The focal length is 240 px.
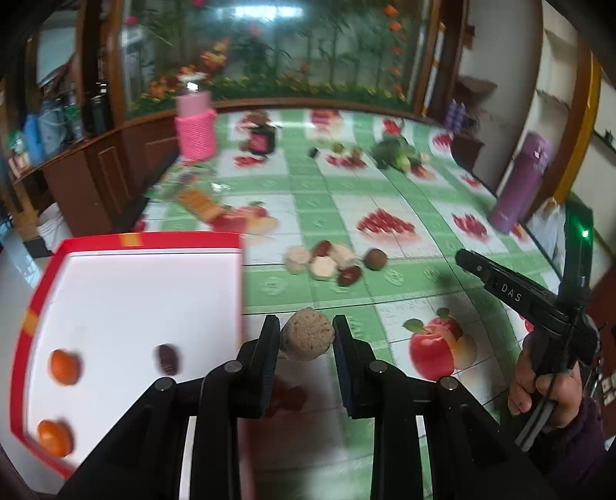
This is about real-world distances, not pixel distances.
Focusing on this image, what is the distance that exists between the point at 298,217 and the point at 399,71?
1.465 m

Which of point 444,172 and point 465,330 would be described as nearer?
point 465,330

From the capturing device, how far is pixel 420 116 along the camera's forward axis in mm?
1233

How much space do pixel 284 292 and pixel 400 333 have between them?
0.120 meters

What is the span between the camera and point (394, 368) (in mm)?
75

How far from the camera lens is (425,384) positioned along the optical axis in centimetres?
7.0

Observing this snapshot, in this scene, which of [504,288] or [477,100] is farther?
[477,100]

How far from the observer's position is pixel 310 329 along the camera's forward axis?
106 millimetres

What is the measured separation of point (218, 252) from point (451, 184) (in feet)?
1.725

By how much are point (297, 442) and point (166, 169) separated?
49.2cm

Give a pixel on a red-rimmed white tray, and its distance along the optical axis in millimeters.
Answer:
[146,243], 223 millimeters

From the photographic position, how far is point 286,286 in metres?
0.238

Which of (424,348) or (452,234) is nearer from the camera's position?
(424,348)

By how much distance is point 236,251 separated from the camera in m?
0.251

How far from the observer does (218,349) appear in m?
0.178

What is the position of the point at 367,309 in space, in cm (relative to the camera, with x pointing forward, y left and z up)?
(22.6, -6.1, -4.9)

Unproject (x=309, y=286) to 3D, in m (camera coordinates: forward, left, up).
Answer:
(0.240, -0.004, -0.027)

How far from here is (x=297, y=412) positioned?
0.155 meters
